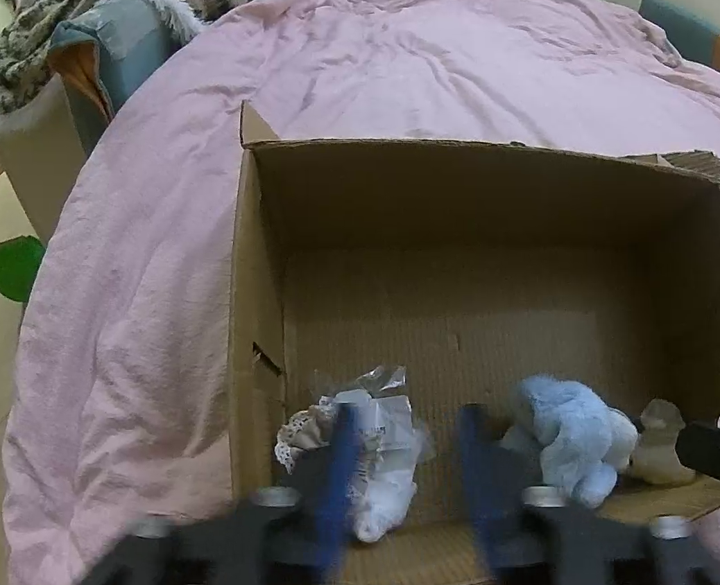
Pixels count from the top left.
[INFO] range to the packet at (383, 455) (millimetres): 219
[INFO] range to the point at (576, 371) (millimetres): 250
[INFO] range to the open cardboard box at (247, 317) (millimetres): 171
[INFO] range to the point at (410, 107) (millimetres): 552
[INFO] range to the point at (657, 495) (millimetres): 173
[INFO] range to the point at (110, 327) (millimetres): 285
